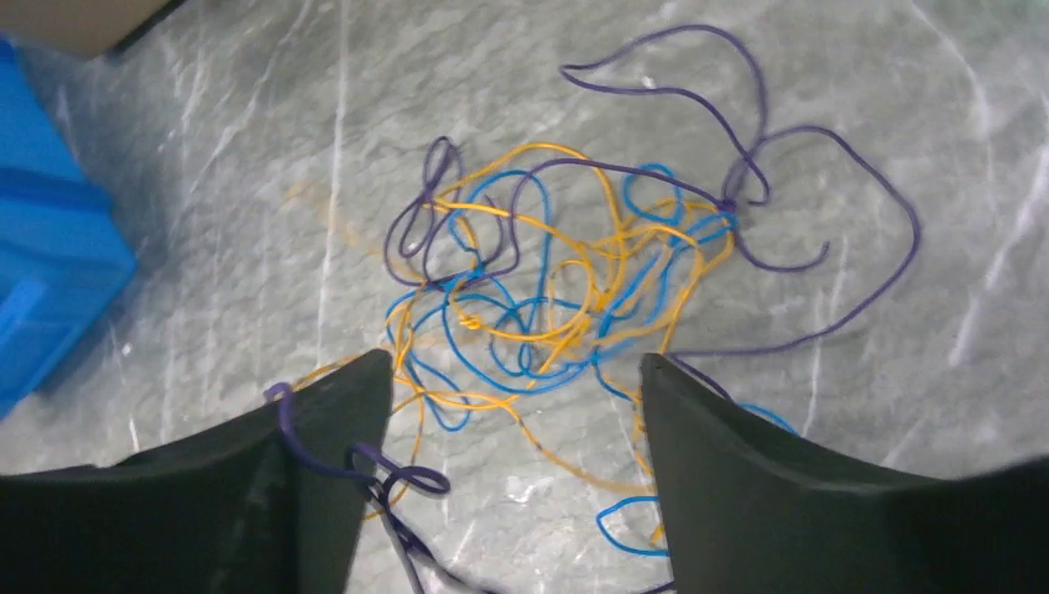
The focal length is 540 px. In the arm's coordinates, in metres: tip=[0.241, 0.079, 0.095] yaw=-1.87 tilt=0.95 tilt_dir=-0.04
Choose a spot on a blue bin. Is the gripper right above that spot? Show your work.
Blue bin: pixel (67, 259)
Where the gripper would land: (592, 343)
Offset right in the picture ≈ -0.255 m
Offset up in the picture ≈ 0.041 m
Picture right, in the arm's axes = (cos(yaw), sin(yaw)) = (cos(-1.87), sin(-1.87)) = (-0.295, -0.956)
Picture up, in the arm's axes = (-sin(yaw), cos(yaw)) = (0.956, -0.295)
Move = offset right × picture right + offset up × picture up = -0.255 × (-0.295, -0.956) + 0.041 × (0.956, -0.295) = (0.114, 0.232) m
New position = tip + move = (0.241, 0.079) + (0.114, 0.232) = (0.355, 0.311) m
Length of the move = √(0.114² + 0.232²) = 0.258 m
Lined up (within 0.02 m)? 0.258 ≥ 0.02, so no
